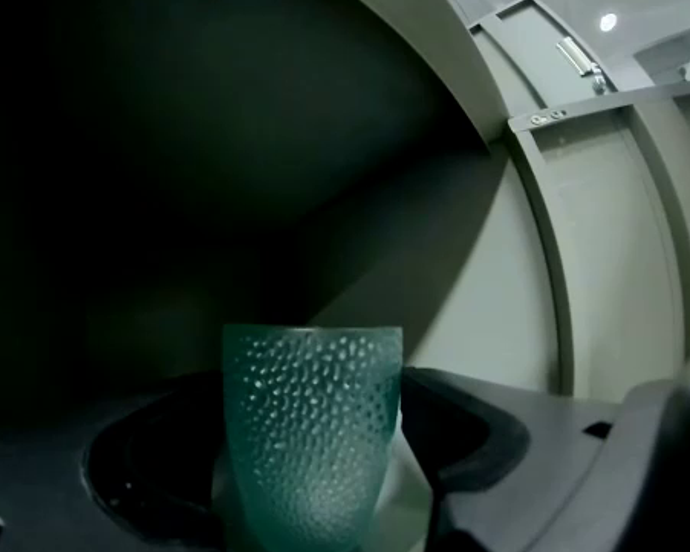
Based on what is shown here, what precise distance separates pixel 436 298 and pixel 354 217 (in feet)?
0.419

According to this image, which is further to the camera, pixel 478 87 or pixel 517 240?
pixel 517 240

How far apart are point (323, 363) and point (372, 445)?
0.132 ft

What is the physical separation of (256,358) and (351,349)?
33 mm

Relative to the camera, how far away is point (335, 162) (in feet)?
0.668

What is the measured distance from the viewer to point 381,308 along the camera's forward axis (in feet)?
0.715

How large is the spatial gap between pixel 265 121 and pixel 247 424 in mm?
179

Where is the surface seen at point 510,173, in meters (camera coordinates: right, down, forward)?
(0.118, -0.069, 0.140)

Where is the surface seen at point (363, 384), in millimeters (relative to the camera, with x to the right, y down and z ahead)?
(7, 39, 80)

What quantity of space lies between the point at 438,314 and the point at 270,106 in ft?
0.635

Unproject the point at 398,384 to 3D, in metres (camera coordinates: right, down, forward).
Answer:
(0.021, 0.041, 0.085)

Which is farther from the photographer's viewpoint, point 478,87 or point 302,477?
point 478,87

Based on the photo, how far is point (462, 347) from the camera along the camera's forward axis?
0.161 m

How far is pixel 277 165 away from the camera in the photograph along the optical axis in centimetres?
18.9

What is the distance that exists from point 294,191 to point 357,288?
0.125 meters

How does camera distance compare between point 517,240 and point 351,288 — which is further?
point 351,288

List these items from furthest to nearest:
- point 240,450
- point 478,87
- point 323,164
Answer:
point 323,164 → point 478,87 → point 240,450

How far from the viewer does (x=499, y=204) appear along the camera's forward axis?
14.5 cm

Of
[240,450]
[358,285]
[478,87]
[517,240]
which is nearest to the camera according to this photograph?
[240,450]

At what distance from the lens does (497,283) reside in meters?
0.145

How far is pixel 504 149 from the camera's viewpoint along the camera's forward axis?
14.2cm

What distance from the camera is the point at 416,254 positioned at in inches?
7.64

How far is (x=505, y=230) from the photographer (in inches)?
5.57
